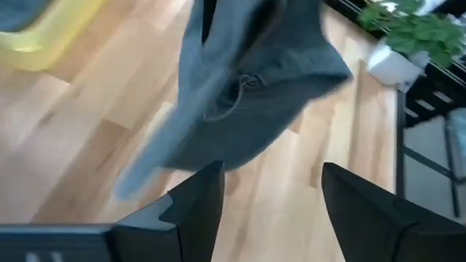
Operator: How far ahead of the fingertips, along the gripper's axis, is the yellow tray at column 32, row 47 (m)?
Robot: Looks like 0.134 metres.
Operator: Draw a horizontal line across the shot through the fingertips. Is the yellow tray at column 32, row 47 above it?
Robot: Yes.
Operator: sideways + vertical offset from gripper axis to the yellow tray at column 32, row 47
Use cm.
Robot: The gripper should go 20.3 centimetres left and 4.8 centimetres up.
